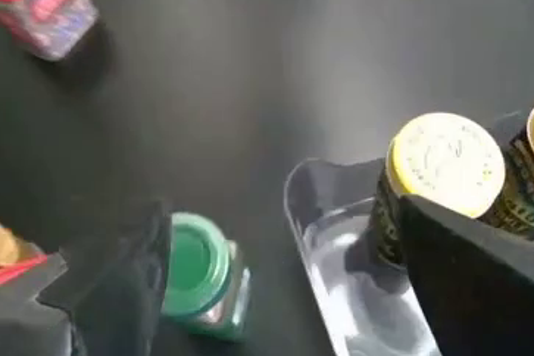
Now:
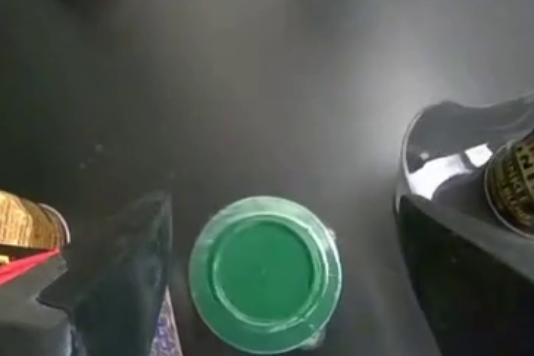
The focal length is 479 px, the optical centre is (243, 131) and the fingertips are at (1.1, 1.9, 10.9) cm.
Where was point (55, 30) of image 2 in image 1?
[49, 105]
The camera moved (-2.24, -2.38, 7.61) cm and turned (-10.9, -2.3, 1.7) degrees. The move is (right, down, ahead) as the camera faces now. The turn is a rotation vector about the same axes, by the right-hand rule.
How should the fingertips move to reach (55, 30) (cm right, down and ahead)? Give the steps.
In image 1: (49, 105)
Lens distortion: small, but there's too little parallax to triangulate reliably
Depth by eye ≈ 30.7 cm
Right of the camera = (x - centre x) × depth / focal length = (55 - 243) × 30.7 / 479 = -12.0 cm
Down from the camera = (y - centre y) × depth / focal length = (30 - 131) × 30.7 / 479 = -6.5 cm
From the fingertips = (right, down, depth) - fingertips = (-12.0, -6.5, 30.7) - (1.1, 1.9, 10.9) = (-13.1, -8.4, 19.8) cm
Between the fingers? no
